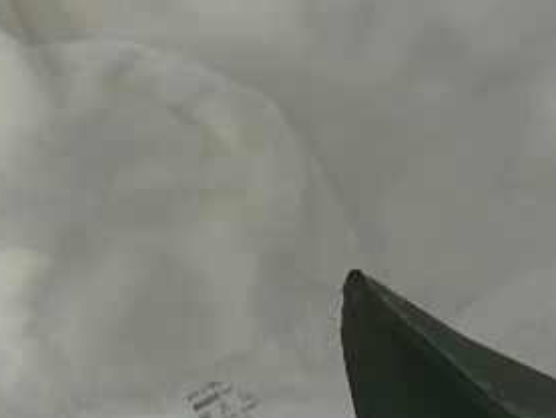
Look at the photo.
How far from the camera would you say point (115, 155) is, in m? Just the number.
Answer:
0.197
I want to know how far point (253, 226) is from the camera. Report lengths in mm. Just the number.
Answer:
210
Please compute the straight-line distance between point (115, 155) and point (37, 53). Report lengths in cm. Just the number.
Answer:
3.2
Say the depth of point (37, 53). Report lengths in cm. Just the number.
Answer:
18.3
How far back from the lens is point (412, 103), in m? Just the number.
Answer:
0.202
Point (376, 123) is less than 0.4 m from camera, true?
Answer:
yep
